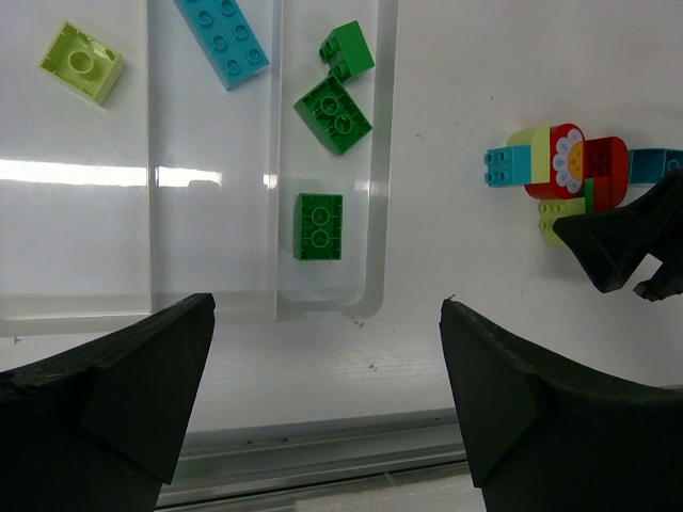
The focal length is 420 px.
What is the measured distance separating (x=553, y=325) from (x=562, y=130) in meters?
0.188

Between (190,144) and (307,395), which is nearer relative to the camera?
(190,144)

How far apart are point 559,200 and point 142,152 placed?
341 mm

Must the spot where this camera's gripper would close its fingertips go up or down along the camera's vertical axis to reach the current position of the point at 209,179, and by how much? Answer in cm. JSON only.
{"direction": "up", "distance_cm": 7.3}

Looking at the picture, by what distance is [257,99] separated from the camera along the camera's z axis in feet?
0.970

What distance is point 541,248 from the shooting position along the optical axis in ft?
1.305

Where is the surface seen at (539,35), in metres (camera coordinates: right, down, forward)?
(0.175, -0.198, 0.367)

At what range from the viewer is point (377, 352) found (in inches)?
14.06

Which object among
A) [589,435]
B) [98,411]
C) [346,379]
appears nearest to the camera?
[589,435]

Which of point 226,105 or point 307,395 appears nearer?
point 226,105

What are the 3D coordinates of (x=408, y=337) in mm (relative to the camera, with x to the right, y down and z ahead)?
(58, 68, 365)

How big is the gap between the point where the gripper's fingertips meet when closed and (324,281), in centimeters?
18.2

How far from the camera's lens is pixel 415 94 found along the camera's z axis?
0.337 meters

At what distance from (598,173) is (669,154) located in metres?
0.078

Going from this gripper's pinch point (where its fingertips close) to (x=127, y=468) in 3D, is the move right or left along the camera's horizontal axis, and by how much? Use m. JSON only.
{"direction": "left", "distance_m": 0.041}

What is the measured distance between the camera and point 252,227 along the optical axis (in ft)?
1.006

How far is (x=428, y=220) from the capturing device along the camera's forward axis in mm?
355

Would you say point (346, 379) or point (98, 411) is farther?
point (346, 379)

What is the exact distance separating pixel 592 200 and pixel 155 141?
14.16 inches

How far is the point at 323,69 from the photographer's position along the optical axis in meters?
0.308

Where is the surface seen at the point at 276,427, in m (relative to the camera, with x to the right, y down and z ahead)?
(-0.052, 0.136, 0.339)

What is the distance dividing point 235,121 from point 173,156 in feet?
0.161

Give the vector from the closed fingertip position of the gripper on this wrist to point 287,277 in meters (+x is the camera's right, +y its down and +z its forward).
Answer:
(-0.035, -0.003, 0.171)

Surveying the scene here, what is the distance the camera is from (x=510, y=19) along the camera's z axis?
35.5 cm

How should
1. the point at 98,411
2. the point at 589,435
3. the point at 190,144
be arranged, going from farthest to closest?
1. the point at 190,144
2. the point at 98,411
3. the point at 589,435

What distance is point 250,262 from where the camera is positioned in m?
0.310

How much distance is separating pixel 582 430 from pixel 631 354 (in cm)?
49.2
